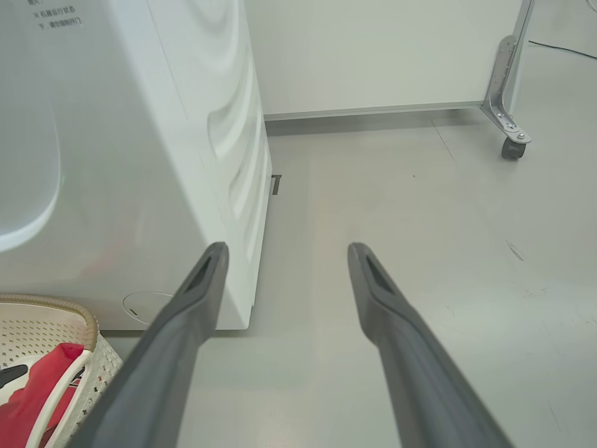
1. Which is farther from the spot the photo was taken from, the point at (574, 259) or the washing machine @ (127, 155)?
point at (574, 259)
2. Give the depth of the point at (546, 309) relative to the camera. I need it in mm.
444
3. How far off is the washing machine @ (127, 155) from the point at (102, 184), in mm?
42
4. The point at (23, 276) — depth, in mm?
331
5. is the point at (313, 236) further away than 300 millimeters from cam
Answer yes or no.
yes
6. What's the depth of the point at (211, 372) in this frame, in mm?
403
